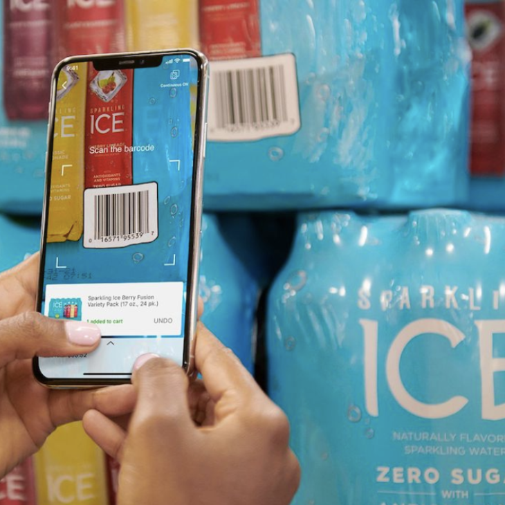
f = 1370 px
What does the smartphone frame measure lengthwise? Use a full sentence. The longest measurement of the smartphone frame is around 14.8 centimeters.
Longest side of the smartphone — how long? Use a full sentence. At its longest, the smartphone measures roughly 15.0 centimeters.
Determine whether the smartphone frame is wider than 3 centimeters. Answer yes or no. yes
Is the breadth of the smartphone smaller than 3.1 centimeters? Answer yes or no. no
